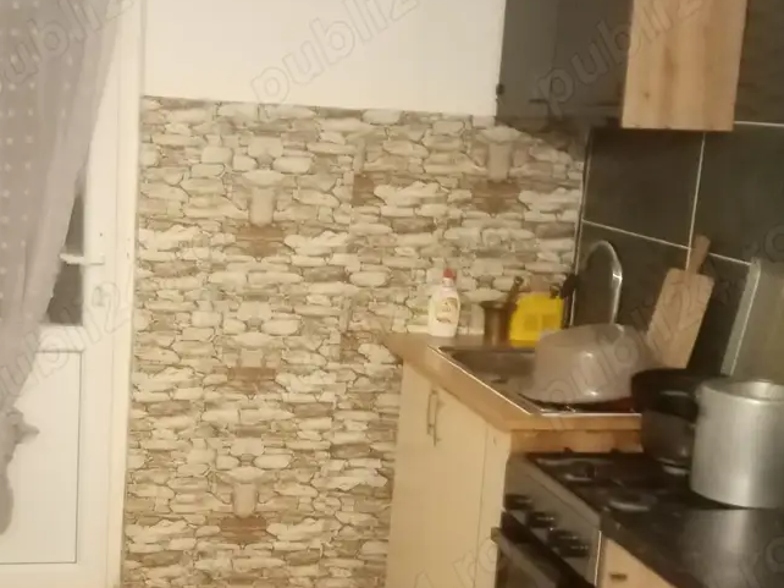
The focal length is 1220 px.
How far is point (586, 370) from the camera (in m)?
3.042
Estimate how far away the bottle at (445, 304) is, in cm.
390.7
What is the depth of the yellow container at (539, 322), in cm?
381.1
